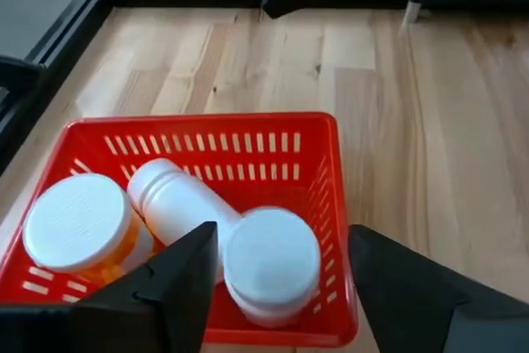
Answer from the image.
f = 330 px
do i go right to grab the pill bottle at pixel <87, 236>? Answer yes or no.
No
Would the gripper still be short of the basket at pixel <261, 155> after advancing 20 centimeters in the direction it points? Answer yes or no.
No
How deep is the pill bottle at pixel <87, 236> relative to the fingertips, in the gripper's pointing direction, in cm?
I'd say 2.1 centimeters.
